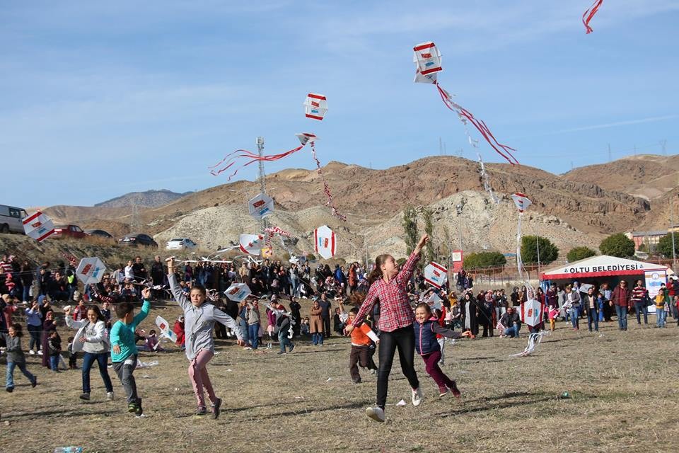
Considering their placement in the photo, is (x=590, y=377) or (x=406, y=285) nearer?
(x=406, y=285)

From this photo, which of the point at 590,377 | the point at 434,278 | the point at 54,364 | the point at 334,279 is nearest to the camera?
the point at 590,377

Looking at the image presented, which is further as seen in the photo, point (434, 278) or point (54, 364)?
point (434, 278)

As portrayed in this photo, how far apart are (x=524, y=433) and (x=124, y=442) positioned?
14.2 ft

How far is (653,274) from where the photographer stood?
3050 cm

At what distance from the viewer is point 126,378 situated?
33.5ft

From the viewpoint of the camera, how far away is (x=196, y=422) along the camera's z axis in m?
9.62

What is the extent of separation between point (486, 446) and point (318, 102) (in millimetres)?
16118

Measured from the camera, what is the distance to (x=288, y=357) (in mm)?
20781

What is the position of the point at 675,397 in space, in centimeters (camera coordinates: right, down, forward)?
(400, 203, 924)

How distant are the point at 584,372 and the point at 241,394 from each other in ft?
18.3

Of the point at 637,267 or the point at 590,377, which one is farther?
the point at 637,267

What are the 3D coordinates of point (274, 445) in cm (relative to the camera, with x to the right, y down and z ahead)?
(-67, 223, 793)

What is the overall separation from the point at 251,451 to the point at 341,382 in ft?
19.3

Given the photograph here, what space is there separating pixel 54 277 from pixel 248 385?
14.3 metres

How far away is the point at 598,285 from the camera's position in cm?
3816

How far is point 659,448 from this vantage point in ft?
21.9

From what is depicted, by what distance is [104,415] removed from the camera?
10664 millimetres

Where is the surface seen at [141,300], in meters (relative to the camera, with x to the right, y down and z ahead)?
(-7.15, 2.67, 28.05)

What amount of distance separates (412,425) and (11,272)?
18.7 m

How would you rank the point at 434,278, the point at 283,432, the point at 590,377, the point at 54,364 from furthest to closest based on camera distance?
the point at 434,278 > the point at 54,364 > the point at 590,377 > the point at 283,432

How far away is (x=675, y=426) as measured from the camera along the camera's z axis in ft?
24.6

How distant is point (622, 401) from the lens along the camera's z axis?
918 centimetres
